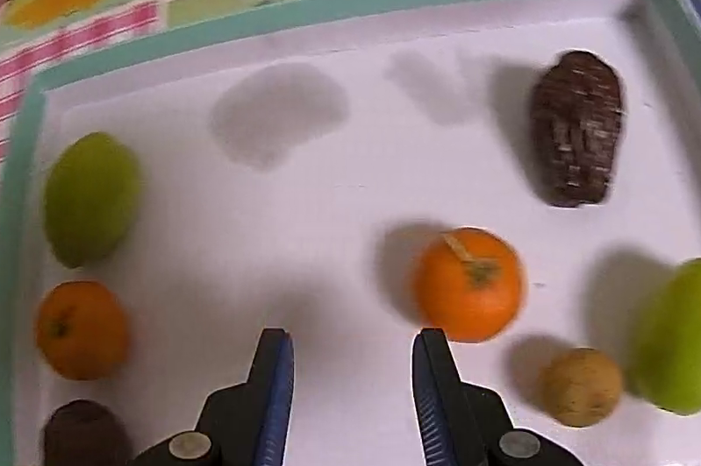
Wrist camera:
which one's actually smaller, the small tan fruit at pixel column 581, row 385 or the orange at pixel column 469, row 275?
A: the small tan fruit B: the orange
A: the small tan fruit

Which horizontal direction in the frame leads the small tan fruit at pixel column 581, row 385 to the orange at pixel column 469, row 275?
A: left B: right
A: left

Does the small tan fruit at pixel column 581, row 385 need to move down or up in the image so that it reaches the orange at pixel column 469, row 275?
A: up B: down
A: up

